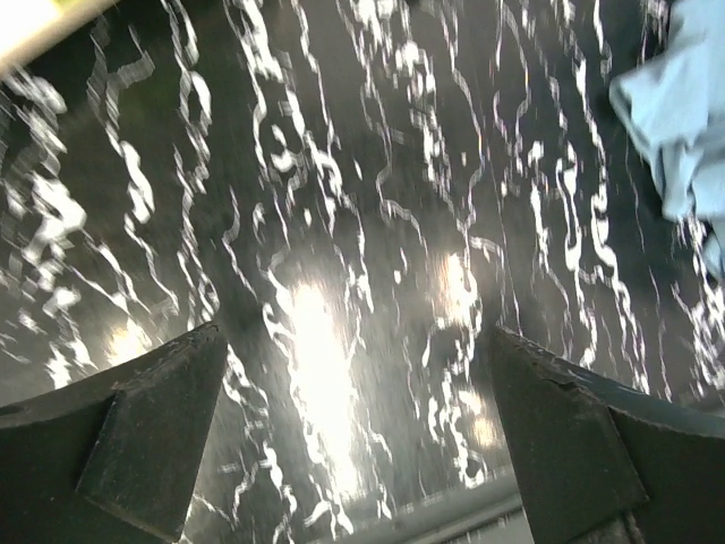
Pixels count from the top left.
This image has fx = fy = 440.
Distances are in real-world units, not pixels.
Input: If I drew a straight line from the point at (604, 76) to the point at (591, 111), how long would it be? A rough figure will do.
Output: 44 mm
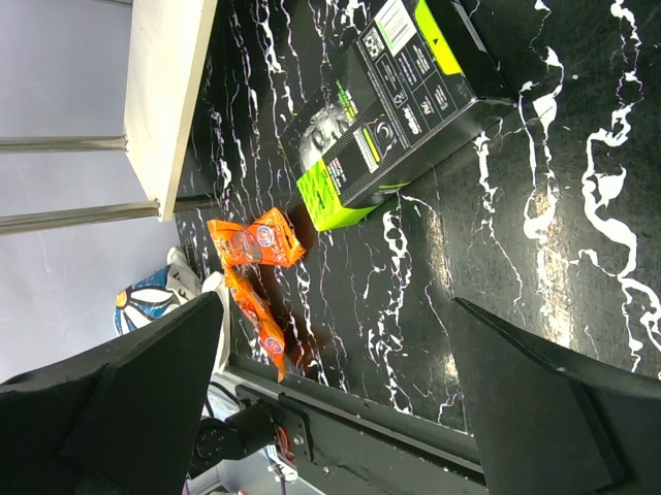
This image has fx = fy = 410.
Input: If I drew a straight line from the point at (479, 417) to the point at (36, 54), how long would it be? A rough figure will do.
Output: 876 mm
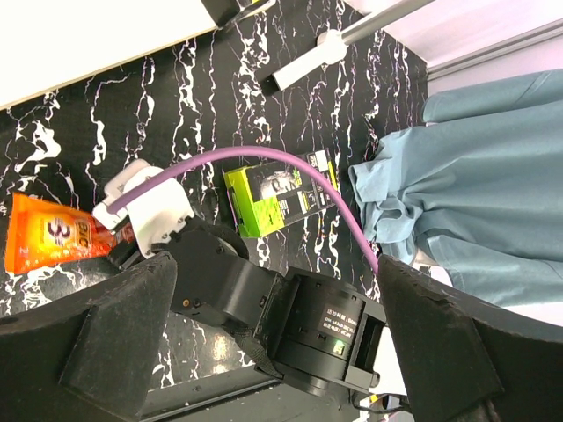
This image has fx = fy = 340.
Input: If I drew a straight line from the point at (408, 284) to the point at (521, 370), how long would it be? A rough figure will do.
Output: 53 mm
